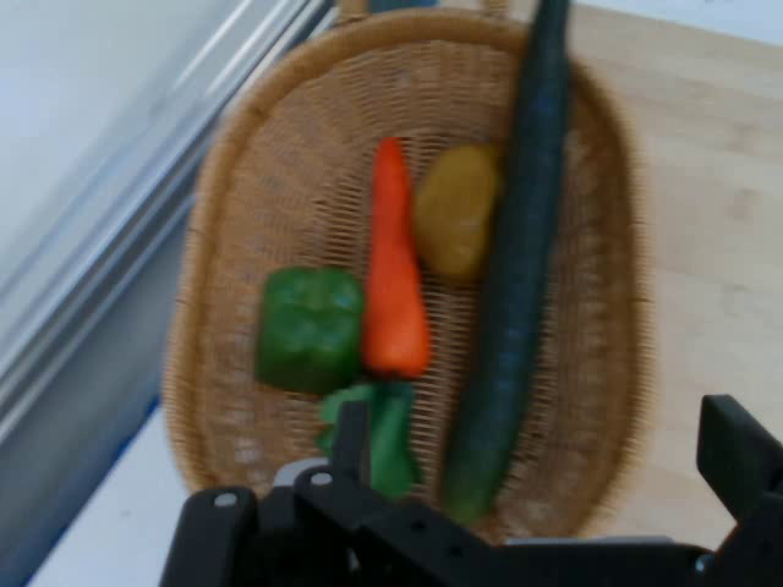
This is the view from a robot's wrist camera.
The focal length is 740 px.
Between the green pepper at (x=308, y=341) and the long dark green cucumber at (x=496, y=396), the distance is 106 millimetres.
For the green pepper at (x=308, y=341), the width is 55 millimetres.
